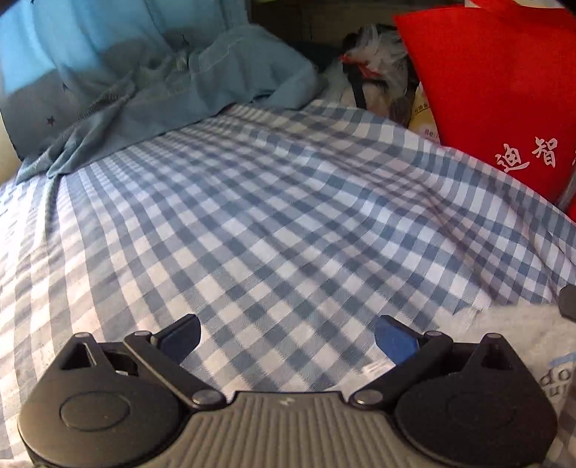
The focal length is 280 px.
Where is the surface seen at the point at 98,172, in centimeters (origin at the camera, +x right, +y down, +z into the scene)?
(-37.8, -12.8, 44.7)

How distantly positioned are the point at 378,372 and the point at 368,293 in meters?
0.07

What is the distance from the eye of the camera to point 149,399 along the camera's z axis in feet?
0.17

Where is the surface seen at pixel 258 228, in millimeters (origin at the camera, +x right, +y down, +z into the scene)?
(-30, -6, 285)

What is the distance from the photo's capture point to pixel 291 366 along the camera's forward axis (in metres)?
0.17

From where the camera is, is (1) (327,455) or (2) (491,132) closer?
(1) (327,455)

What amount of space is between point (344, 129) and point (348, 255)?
0.33 m

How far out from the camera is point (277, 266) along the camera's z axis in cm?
24.5

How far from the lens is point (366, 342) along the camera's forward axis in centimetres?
18.4

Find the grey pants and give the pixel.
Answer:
[508,327]

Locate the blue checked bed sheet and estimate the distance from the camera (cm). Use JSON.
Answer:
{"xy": [266, 215], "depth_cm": 30.4}

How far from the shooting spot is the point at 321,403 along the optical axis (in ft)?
0.18

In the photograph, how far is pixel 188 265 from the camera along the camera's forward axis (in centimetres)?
24.9

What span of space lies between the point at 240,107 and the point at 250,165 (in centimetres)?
30.2

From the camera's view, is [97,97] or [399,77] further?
[97,97]

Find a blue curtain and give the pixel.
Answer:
(80, 48)

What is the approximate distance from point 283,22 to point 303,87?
695 mm

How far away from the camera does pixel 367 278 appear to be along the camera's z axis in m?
0.23

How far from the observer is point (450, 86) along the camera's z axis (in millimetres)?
319

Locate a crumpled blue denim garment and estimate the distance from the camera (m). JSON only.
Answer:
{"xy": [210, 85], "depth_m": 0.702}

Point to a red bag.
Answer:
(500,85)

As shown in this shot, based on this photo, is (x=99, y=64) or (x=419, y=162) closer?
(x=419, y=162)
